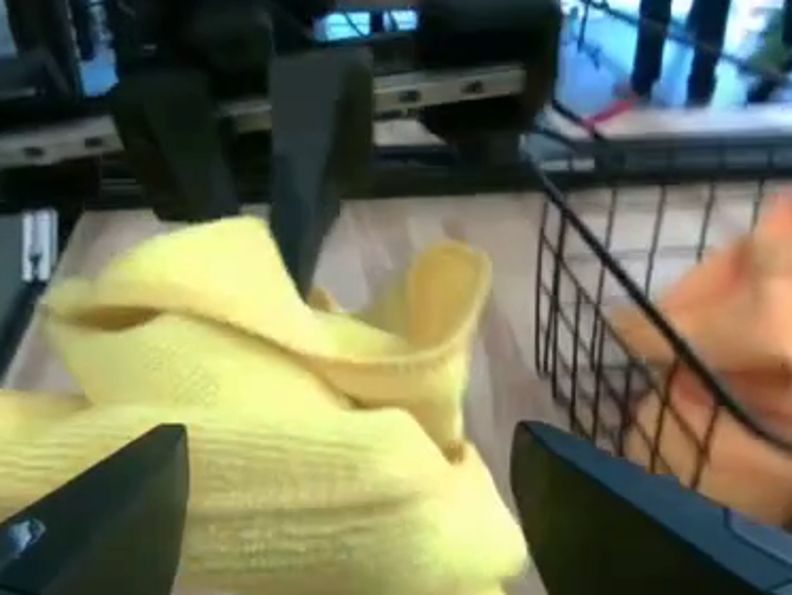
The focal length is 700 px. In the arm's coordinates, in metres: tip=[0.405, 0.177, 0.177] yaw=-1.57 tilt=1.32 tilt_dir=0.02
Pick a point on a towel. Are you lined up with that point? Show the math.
Towel: at (266, 474)
Where the gripper would land if lowered vertically: (370, 546)
Error right in the image ≈ -0.018 m
Error up in the image ≈ 0.008 m
Image right, in the arm's axes = (cos(yaw), sin(yaw)) = (cos(-1.57), sin(-1.57)) = (0.001, -1.000)
Image up, in the arm's axes = (-sin(yaw), cos(yaw)) = (1.000, 0.001)
Move = error right × image right + error up × image up = -0.018 × (0.001, -1.000) + 0.008 × (1.000, 0.001) = (0.008, 0.018) m
Goal = tip + move = (0.405, 0.177) + (0.008, 0.018) = (0.413, 0.195) m
Distance to move = √(0.008² + 0.018²) = 0.01970 m
Lined up (within 0.02 m)? 0.01970 < 0.02, so yes
